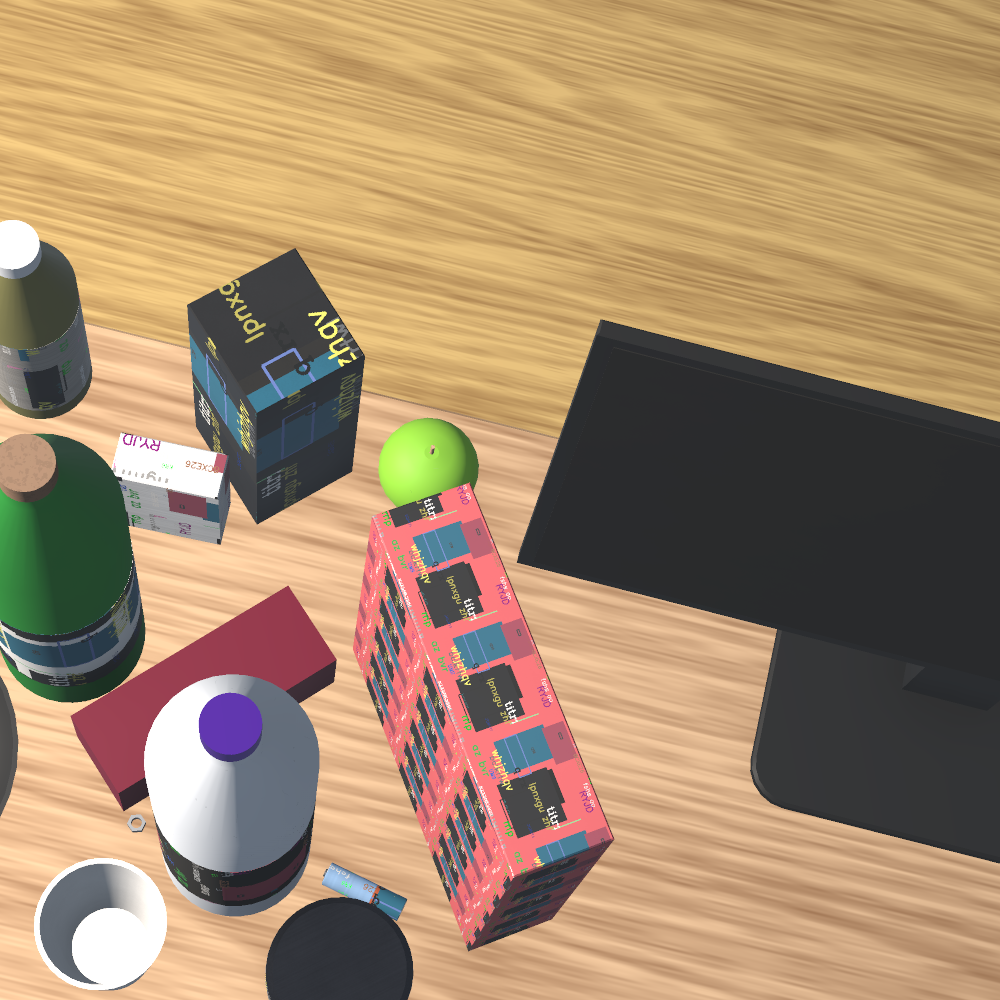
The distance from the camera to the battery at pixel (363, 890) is 139 cm.
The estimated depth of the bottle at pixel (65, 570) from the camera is 119 cm.
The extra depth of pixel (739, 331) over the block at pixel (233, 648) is 120 cm.
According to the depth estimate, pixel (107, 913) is 138 cm from the camera.
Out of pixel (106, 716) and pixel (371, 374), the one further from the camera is pixel (371, 374).
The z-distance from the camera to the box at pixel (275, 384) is 129 cm.
